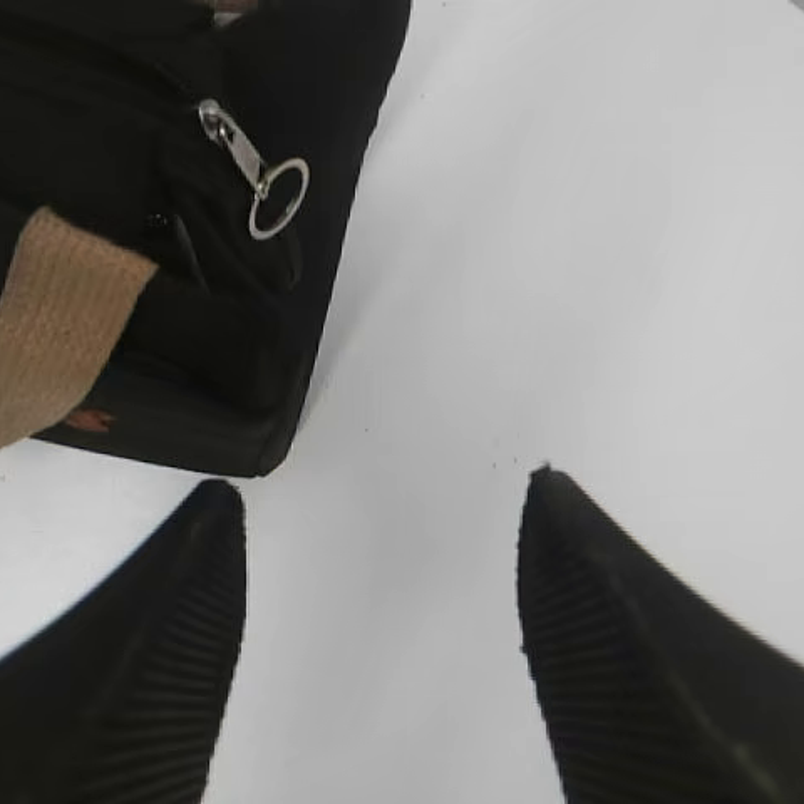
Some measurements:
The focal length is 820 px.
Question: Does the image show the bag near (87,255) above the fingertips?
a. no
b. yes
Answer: b

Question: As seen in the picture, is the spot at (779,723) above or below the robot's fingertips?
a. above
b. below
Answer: b

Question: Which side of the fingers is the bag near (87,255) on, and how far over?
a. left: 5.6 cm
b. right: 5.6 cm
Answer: a

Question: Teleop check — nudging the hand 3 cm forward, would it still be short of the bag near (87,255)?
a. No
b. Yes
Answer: b

